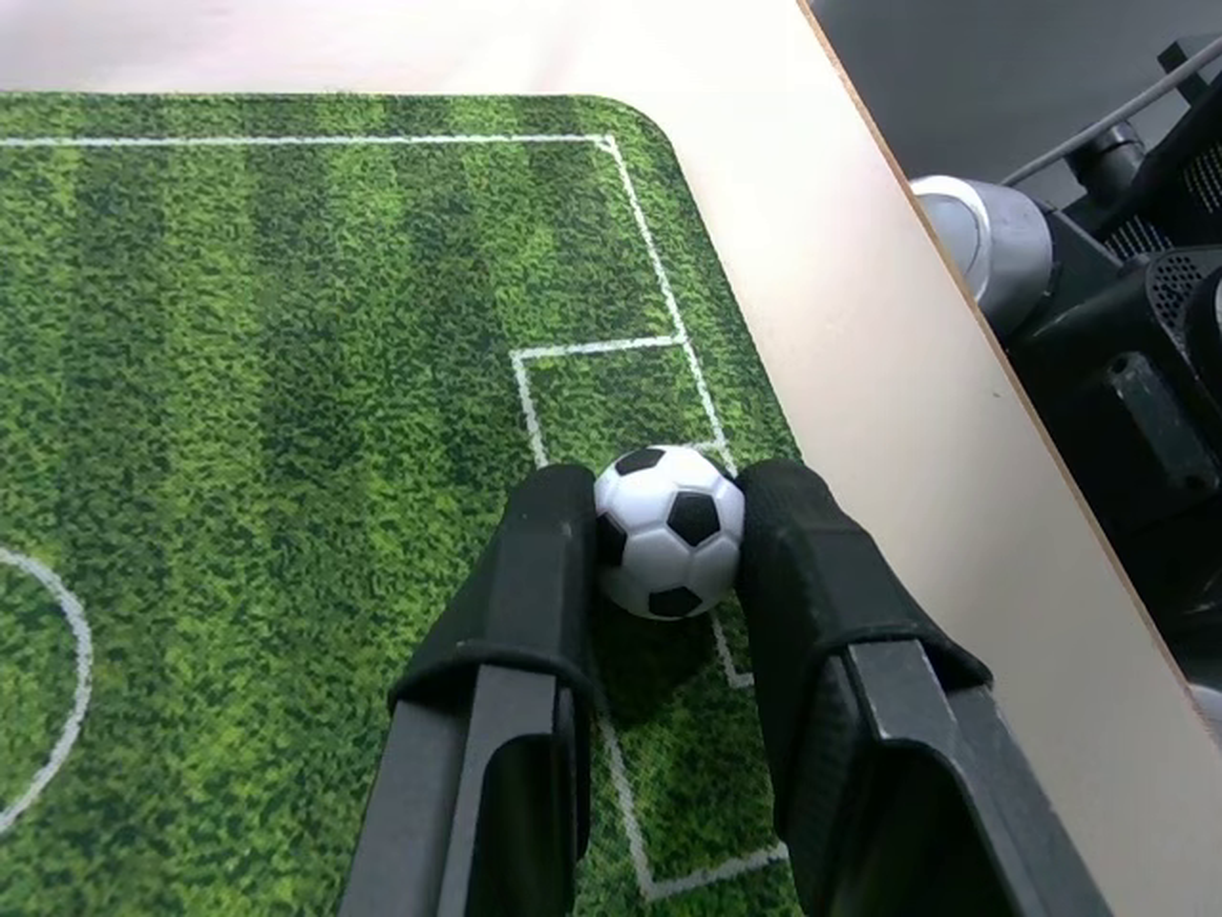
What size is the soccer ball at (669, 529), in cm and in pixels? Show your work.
True span ≈ 2.1 cm
Edge pixels: (669, 446), (669, 619)
Apparent span = 619 - 446 = 173 px
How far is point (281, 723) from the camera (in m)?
0.09
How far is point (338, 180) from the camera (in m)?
0.13
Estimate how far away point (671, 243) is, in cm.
13.4
